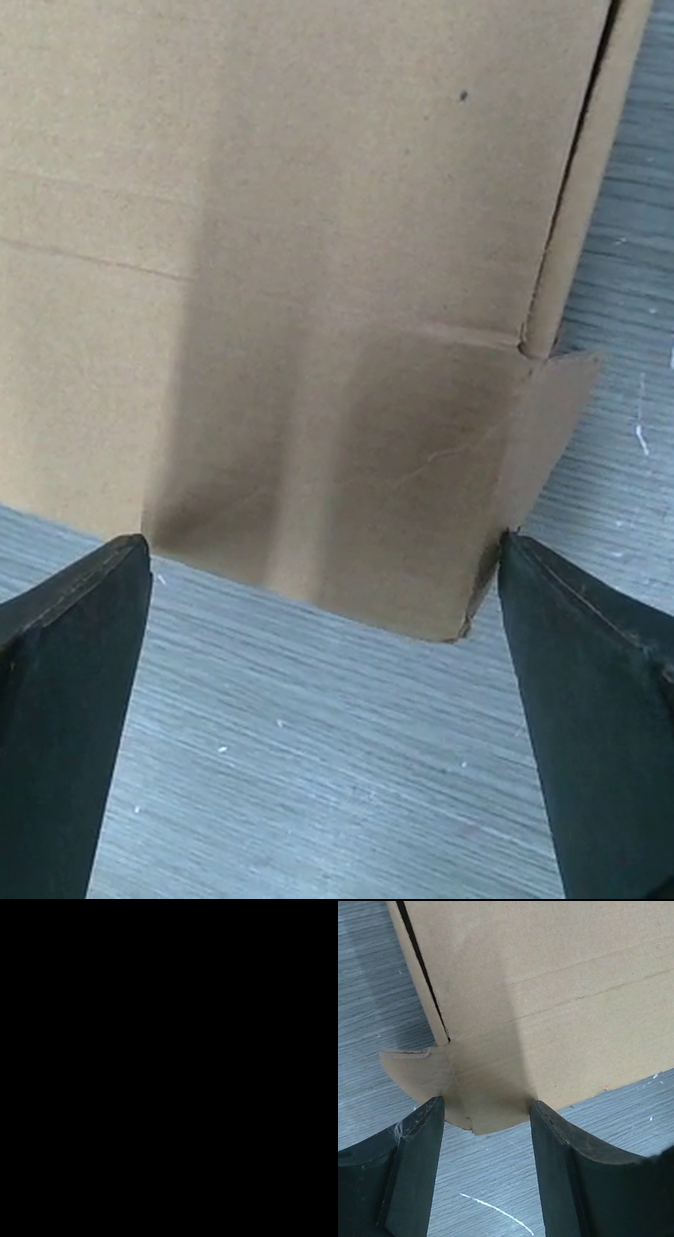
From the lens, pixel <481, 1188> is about 21.3 centimeters away.
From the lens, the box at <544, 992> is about 14.7 centimeters away.
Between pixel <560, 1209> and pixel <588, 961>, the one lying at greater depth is pixel <588, 961>.
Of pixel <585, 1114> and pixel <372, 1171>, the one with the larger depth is pixel <585, 1114>.
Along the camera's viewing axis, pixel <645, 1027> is 16.0 centimeters out.
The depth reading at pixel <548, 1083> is 16.1 centimeters.
